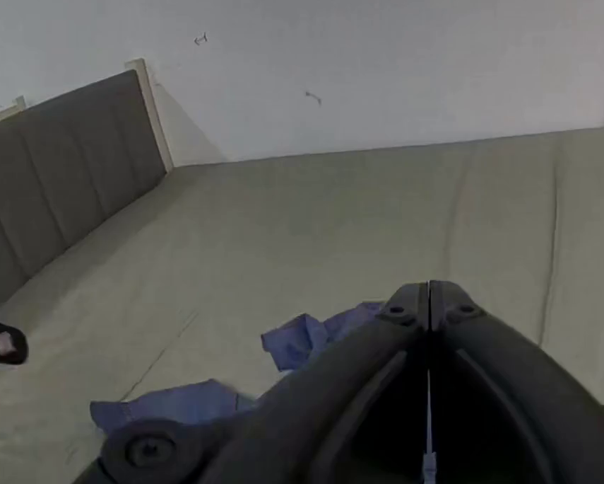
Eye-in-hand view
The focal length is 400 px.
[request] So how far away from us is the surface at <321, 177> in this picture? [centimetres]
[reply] Close to 98.0 cm.
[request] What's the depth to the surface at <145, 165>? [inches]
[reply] Looks like 49.5 in.
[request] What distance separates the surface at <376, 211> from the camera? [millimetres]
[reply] Close to 772 mm.
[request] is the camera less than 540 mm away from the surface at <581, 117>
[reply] No
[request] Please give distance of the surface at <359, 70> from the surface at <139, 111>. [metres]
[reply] 0.730 m
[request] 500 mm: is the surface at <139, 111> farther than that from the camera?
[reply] Yes
